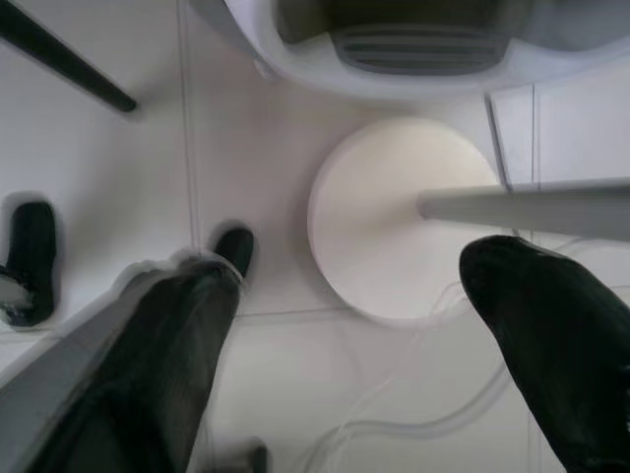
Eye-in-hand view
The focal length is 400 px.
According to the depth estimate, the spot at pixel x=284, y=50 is 329 mm from the camera.
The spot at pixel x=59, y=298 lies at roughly 600 mm from the camera.
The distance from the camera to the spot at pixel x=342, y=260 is 635 mm.
